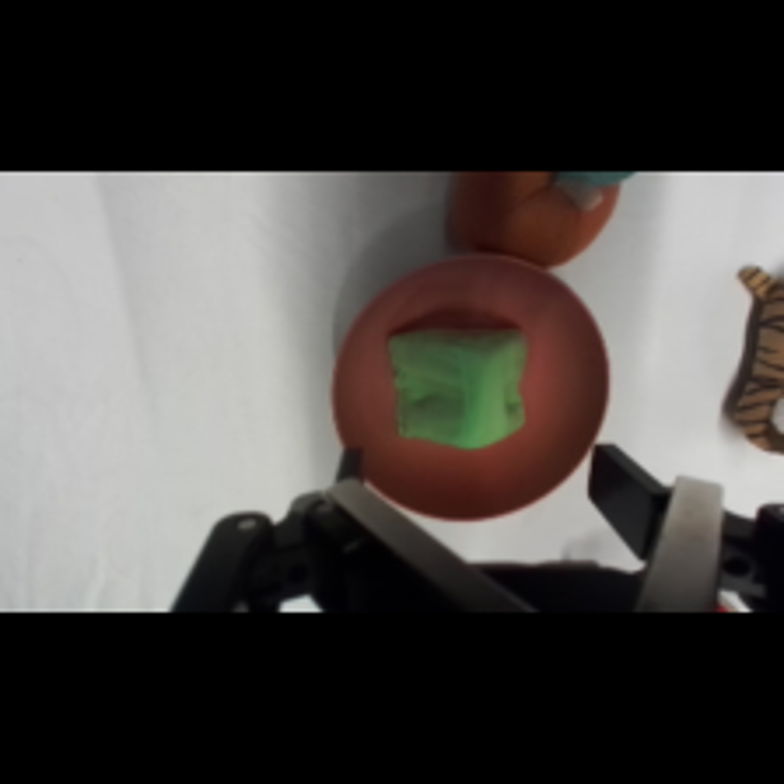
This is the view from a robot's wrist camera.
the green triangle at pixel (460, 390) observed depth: 0.288 m
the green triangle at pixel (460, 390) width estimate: 0.085 m
